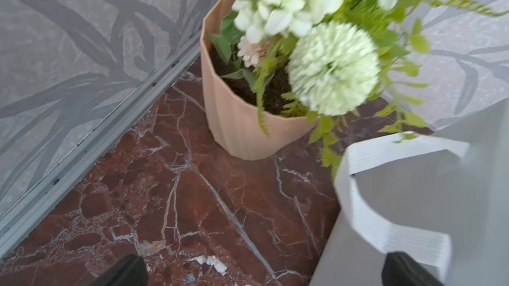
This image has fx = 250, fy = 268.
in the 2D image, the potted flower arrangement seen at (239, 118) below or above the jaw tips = above
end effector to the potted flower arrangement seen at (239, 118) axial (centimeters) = 20.0
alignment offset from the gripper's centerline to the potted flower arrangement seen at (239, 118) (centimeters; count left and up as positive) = [+2.7, -3.8]
